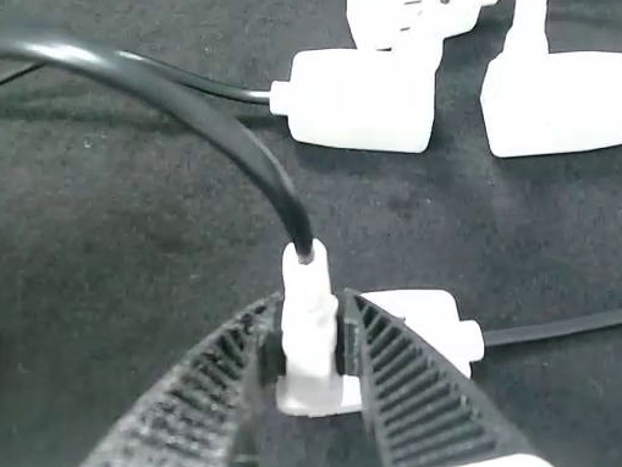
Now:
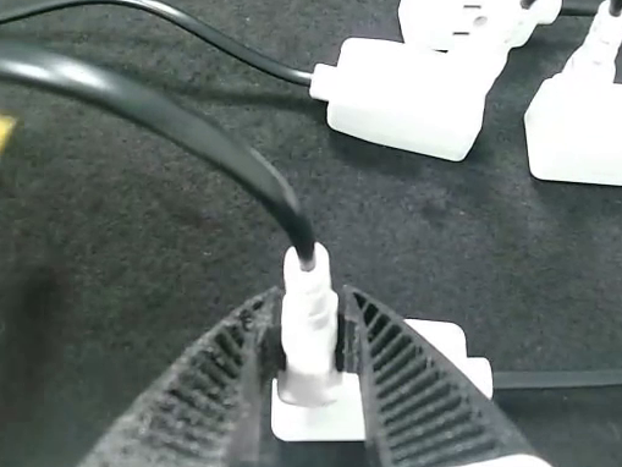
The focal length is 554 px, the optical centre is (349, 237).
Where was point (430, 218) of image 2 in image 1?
[398, 210]
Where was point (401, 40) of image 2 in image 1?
[350, 45]
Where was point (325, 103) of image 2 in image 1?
[285, 117]
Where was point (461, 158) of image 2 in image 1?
[422, 149]
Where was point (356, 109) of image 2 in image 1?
[315, 119]
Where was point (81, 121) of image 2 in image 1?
[65, 170]
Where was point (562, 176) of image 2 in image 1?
[522, 151]
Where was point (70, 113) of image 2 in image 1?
[54, 163]
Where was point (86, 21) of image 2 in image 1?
[58, 77]
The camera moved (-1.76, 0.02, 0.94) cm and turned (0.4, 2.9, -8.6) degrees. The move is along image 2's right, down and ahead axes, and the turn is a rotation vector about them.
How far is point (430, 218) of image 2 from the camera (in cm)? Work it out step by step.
Same point in image 1: (398, 210)
Lens distortion: small
Without the rotation = (398, 210) rotated by (-0.4, -2.9, 8.6) degrees = (373, 219)
Shift in x = 373 - 430 = -57 px
Pixels from centre = 373 - 349 = 24 px
Depth = (focal length * move right - pixels from centre * move ahead) / shift = (554 * (-1.76) - 24 * 0.94) / (-57) = (-975.04 - 22.56) / (-57) = -997.6 / (-57) = 17.5 cm
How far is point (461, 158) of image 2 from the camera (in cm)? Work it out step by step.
Same point in image 1: (422, 149)
Lens distortion: small
Without the rotation = (422, 149) rotated by (-0.4, -2.9, 8.6) degrees = (406, 163)
Shift in x = 406 - 461 = -55 px
Pixels from centre = 406 - 349 = 57 px
Depth = (focal length * move right - pixels from centre * move ahead) / shift = (554 * (-1.76) - 57 * 0.94) / (-55) = (-975.04 - 53.58) / (-55) = -1028.62 / (-55) = 18.7 cm
